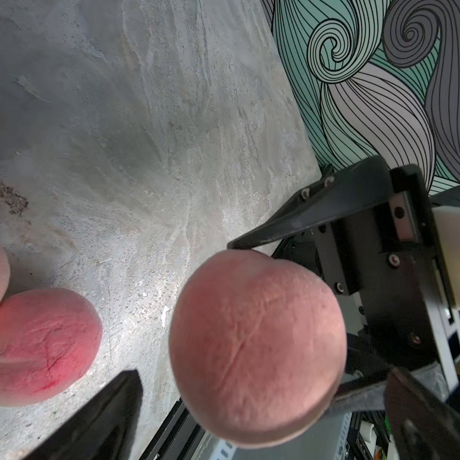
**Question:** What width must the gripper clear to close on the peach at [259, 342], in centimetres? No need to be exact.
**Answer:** 7

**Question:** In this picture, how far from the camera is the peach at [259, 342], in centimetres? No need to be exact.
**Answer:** 9

